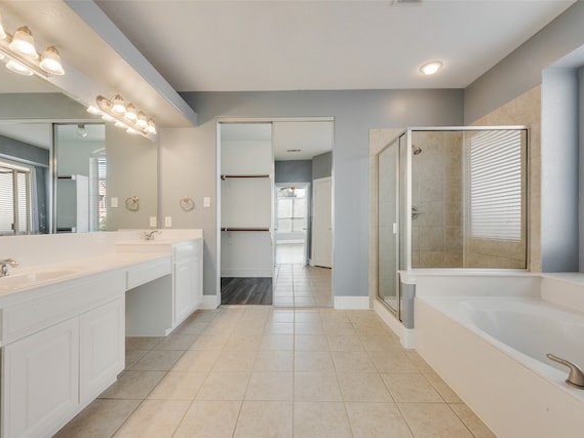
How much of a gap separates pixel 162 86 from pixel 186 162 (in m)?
0.92

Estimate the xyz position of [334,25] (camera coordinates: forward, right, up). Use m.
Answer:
(1.99, 0.32, 1.50)

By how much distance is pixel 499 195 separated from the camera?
2.47 meters

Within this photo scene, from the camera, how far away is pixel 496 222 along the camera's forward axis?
2524mm

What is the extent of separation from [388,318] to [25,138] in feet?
10.6

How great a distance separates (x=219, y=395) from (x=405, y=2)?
2.85 metres

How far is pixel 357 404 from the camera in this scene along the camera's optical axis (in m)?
1.48

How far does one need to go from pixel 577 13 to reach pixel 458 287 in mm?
2100

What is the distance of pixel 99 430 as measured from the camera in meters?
1.28

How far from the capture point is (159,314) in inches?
89.8

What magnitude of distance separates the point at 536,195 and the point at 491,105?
1.08 m

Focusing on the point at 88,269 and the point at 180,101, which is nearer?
the point at 88,269

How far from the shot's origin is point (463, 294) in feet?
7.10

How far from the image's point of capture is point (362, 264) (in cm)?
304

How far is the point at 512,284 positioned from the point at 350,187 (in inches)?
67.1

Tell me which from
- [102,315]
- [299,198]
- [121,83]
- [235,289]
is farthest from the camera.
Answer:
[299,198]

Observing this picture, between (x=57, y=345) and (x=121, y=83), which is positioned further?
(x=121, y=83)

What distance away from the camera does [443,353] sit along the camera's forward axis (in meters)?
1.74

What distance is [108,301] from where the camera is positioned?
1.48 m

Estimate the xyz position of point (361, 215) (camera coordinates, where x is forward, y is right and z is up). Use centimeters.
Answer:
(304, 82, 4)

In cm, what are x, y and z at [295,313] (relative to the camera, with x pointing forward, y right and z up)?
(292, 3, -107)

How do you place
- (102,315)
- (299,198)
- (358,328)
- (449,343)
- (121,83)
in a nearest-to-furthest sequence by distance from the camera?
(102,315) < (449,343) < (121,83) < (358,328) < (299,198)

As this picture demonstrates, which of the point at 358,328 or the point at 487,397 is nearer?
the point at 487,397
